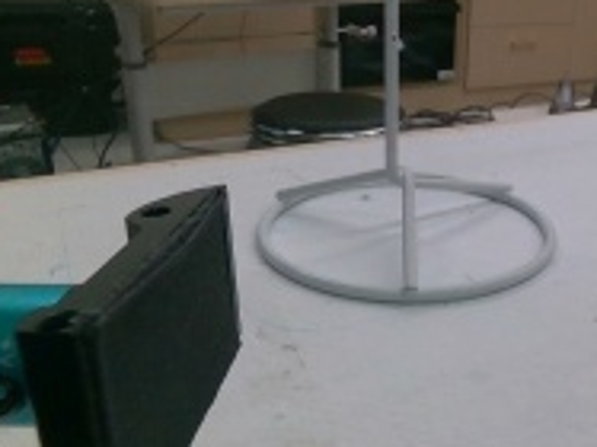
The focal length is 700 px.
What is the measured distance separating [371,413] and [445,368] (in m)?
0.03

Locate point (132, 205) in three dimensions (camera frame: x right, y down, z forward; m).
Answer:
(-0.081, -0.009, 0.370)

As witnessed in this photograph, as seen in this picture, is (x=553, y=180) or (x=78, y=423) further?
(x=553, y=180)

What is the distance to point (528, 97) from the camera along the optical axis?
121.38 inches

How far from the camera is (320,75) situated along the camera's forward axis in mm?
2029

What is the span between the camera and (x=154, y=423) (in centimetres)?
7.9

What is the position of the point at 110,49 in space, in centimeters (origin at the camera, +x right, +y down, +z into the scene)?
(-67.4, -64.1, 268.8)

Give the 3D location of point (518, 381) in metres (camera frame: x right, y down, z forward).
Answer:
(0.071, 0.051, 0.216)

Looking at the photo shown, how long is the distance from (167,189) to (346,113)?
1.02 meters

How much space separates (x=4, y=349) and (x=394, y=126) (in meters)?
0.23

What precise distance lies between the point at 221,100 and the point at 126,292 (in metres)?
1.94

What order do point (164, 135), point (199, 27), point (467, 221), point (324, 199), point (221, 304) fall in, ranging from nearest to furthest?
point (221, 304) → point (467, 221) → point (324, 199) → point (164, 135) → point (199, 27)

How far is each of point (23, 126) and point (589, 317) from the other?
158.3 centimetres

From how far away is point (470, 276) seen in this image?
282 mm

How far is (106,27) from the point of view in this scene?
2650 millimetres

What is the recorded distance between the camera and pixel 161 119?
6.335 feet

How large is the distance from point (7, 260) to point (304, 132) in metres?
1.02

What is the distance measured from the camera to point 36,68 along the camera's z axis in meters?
2.66

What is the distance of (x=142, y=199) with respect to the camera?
37.9cm

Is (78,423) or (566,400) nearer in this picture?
(78,423)

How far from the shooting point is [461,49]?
2900 mm

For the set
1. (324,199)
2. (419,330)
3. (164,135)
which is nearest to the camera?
(419,330)

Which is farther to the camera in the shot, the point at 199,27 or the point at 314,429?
the point at 199,27
